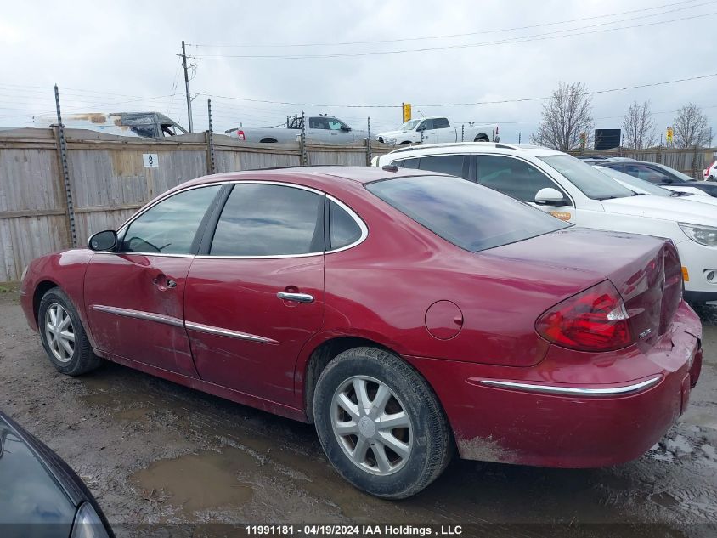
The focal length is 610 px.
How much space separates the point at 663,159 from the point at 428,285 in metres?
26.8

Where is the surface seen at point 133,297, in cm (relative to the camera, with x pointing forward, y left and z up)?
(409, 150, -19)

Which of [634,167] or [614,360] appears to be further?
[634,167]

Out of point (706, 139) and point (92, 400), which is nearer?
point (92, 400)

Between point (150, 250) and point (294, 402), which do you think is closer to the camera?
point (294, 402)

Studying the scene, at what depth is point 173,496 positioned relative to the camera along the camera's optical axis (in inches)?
122

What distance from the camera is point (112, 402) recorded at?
4343mm

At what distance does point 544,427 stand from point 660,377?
21.3 inches

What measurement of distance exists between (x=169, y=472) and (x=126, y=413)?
98 centimetres

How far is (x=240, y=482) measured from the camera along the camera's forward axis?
3234 millimetres

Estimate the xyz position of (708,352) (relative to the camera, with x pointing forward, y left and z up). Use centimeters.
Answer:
(521, -298, -71)

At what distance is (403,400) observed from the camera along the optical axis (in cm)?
280

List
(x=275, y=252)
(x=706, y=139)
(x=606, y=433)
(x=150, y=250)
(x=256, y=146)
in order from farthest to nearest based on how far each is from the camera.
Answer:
(x=706, y=139) > (x=256, y=146) > (x=150, y=250) > (x=275, y=252) > (x=606, y=433)

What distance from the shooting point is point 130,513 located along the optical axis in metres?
2.96

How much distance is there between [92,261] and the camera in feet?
14.6

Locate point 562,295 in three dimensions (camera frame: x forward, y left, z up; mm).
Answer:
(2518, -841, -108)

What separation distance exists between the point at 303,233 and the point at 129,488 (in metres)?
1.62

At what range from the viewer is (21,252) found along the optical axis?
9.04 meters

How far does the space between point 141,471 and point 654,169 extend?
44.2 ft

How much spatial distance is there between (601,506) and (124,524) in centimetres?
227

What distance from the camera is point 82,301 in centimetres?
452

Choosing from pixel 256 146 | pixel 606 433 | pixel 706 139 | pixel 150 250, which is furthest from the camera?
pixel 706 139

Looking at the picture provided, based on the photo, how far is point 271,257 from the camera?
340cm
